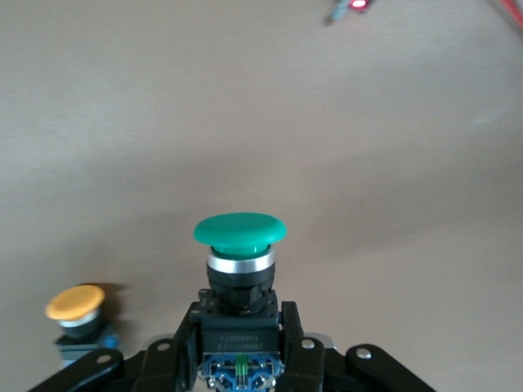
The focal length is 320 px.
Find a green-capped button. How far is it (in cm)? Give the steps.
Location: (240, 234)
Edges: (194, 235), (284, 235)
Apparent span = 284 - 194 = 90 px
True span ≈ 3.7 cm
Depth = focal length * true span / apparent span = 320 * 3.7 / 90 = 13.2 cm
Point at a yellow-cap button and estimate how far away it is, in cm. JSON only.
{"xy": [75, 302], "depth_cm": 25.1}
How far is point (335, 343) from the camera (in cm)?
28.9
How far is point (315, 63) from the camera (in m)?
0.219
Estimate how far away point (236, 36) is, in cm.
21.4
